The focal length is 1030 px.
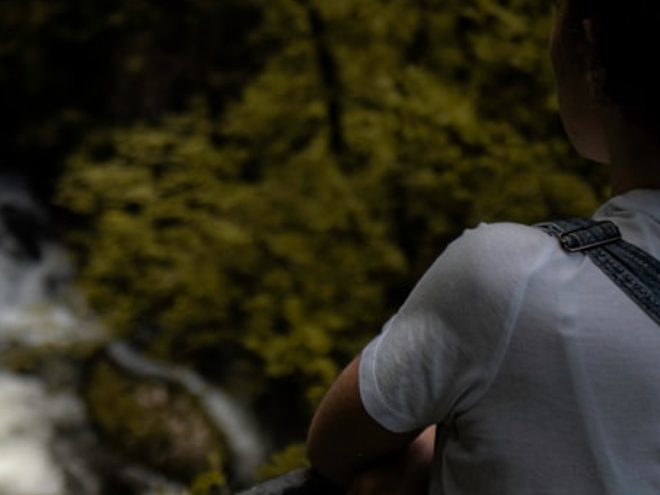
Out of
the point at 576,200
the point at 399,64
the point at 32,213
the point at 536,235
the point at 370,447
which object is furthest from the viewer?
the point at 32,213

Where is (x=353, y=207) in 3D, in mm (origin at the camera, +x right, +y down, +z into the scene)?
(130, -243, 6127)

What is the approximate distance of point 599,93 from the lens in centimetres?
103

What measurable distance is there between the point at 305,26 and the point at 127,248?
189 cm

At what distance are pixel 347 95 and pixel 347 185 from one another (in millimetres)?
747

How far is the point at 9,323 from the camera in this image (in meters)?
10.2

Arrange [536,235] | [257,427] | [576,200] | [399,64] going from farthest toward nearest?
[257,427] → [399,64] → [576,200] → [536,235]

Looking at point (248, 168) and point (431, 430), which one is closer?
point (431, 430)

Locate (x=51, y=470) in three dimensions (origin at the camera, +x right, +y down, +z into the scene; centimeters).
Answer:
(-243, 194, 889)

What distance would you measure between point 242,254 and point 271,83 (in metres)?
1.43

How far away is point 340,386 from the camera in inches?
45.5

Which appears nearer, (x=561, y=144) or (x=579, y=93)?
(x=579, y=93)

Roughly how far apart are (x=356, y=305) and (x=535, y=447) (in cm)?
508

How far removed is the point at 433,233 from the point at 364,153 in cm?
84

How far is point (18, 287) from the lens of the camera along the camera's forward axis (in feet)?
35.1

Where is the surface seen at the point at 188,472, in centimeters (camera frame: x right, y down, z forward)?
(-119, 187, 865)

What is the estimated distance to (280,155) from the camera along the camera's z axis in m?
7.09

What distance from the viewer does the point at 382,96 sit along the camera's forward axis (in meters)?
5.76

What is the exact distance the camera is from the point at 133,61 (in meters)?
10.4

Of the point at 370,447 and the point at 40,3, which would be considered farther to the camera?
the point at 40,3

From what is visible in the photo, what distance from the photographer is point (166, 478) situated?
8662 mm

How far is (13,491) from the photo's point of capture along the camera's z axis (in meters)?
8.70

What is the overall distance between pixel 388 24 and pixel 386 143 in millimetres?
868
